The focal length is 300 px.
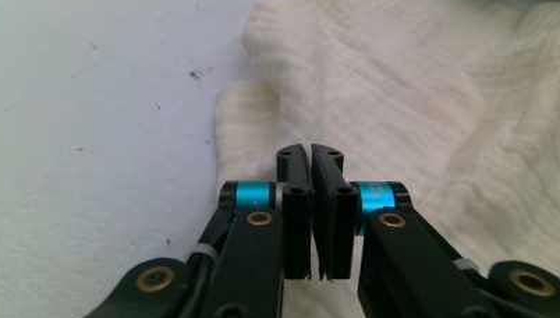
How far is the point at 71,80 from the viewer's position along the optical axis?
0.494 feet

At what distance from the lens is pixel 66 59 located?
15.7 centimetres

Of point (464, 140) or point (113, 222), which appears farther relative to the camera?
point (464, 140)

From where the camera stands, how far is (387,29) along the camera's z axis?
0.669 feet

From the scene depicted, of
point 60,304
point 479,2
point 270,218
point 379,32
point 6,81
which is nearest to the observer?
point 270,218

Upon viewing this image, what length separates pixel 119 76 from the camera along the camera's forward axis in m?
0.156

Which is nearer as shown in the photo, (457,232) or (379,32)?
(457,232)

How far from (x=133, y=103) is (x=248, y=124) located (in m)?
0.060

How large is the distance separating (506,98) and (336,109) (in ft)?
0.296

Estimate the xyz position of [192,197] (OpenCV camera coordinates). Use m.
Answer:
(-0.037, 0.016, 0.129)

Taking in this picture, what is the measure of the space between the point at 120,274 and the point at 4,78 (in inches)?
4.62

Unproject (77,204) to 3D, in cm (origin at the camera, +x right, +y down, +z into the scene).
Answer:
(-8.2, 1.8, 12.1)

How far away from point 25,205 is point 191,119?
0.246 ft

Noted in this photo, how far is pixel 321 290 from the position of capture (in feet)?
0.340

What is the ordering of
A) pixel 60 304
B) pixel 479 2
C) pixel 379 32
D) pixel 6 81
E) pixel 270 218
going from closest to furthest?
pixel 270 218
pixel 60 304
pixel 6 81
pixel 379 32
pixel 479 2

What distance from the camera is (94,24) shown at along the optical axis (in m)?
0.172

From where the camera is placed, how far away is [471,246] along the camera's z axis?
0.388 feet

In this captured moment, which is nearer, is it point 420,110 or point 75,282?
point 75,282

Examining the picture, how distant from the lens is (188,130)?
0.475 feet

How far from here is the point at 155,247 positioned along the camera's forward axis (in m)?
0.117

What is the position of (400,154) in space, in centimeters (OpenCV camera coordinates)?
(6.1, -0.2, 15.4)

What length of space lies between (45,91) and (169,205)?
0.089m

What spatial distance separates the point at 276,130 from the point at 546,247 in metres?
0.122
